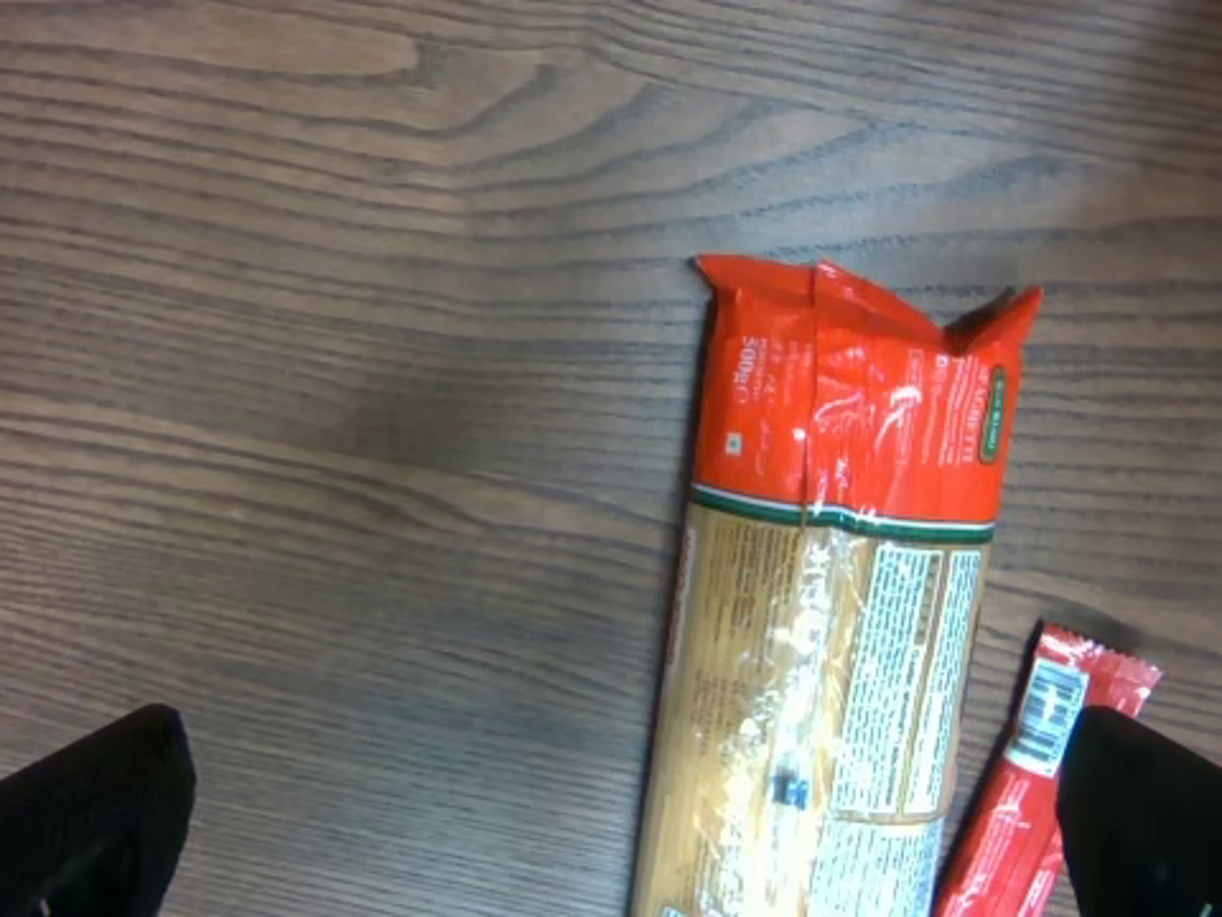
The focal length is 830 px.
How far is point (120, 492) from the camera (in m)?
0.253
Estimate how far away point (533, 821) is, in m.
0.261
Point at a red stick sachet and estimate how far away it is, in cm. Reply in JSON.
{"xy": [1004, 869], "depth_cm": 24.9}
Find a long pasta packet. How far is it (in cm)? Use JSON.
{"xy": [856, 396], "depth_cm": 20.7}
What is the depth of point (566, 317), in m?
0.242
